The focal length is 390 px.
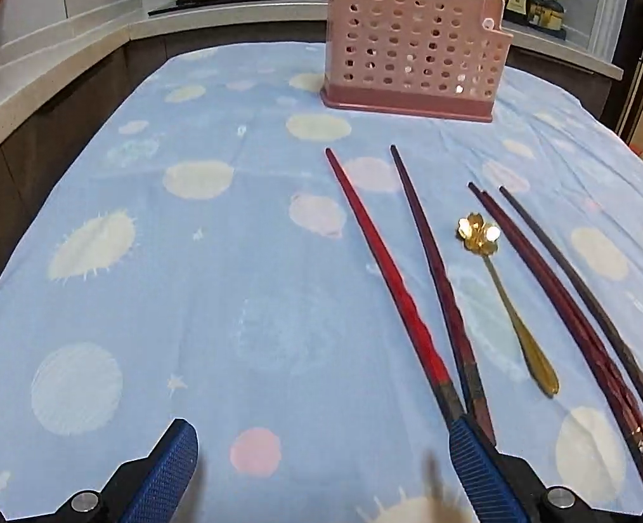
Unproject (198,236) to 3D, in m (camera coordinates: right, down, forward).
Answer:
(-0.069, -0.015, 0.213)

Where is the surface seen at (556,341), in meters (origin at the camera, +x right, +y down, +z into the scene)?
(0.121, 0.037, 0.171)

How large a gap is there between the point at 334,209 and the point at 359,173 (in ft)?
0.16

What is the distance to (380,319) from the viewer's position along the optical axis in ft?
0.58

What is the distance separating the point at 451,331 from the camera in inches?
6.74

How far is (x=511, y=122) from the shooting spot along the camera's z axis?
15.38 inches

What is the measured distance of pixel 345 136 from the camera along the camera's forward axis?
1.025ft

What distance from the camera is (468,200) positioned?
256 millimetres

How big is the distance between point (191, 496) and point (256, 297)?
96 millimetres

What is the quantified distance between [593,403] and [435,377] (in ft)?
0.28

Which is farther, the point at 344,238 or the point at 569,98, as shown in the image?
the point at 569,98

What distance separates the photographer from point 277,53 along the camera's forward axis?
505mm

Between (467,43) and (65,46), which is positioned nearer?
(467,43)

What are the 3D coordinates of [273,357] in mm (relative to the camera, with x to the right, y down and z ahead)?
(-20, 40, 159)

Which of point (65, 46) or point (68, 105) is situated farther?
point (65, 46)

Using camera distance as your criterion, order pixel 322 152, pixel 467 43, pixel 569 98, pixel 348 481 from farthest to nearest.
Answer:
pixel 569 98
pixel 467 43
pixel 322 152
pixel 348 481

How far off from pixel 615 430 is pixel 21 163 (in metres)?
0.60

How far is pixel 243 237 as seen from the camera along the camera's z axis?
0.21 metres

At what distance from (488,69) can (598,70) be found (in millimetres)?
868

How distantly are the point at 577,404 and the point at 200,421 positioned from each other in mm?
167

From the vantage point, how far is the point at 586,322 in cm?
17.8

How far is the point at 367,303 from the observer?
0.18m

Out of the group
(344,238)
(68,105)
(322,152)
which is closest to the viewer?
(344,238)
